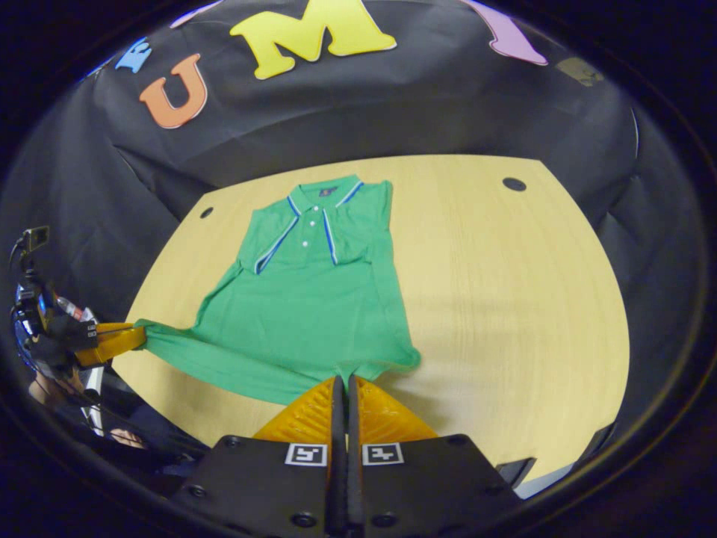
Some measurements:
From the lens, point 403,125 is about 50.0 cm away.
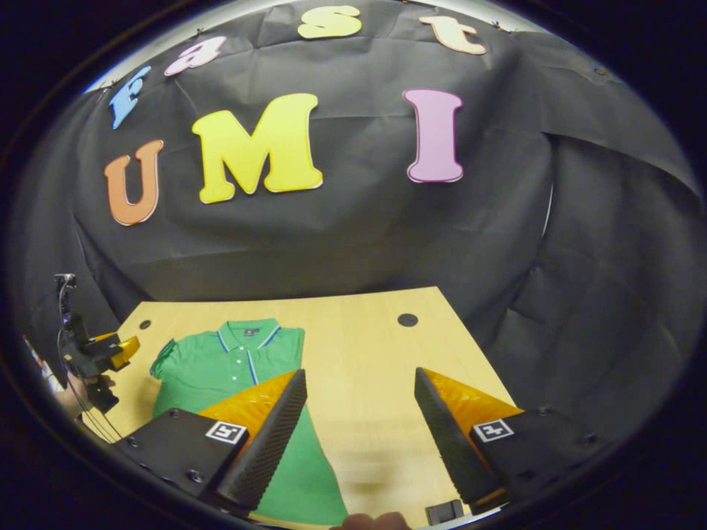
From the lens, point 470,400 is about 8.9 cm away.
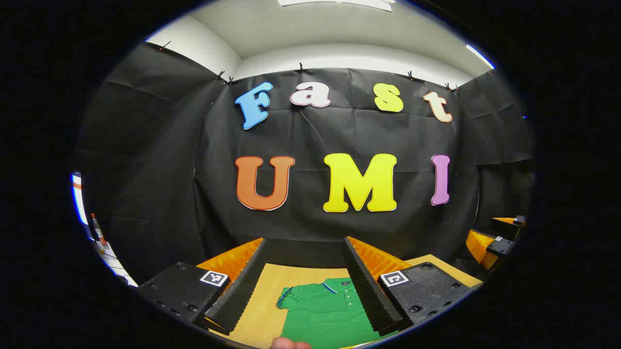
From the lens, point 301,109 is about 81.6 cm away.
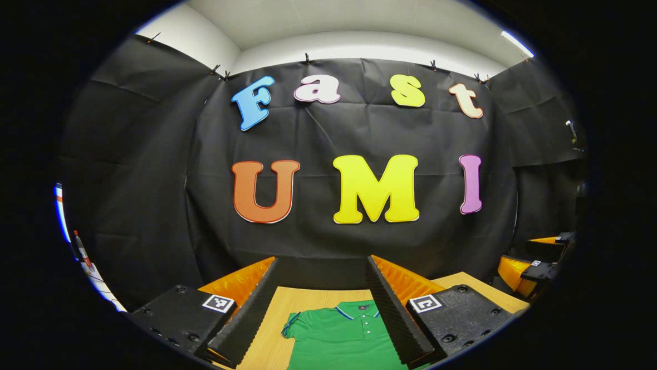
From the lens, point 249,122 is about 81.7 cm away.
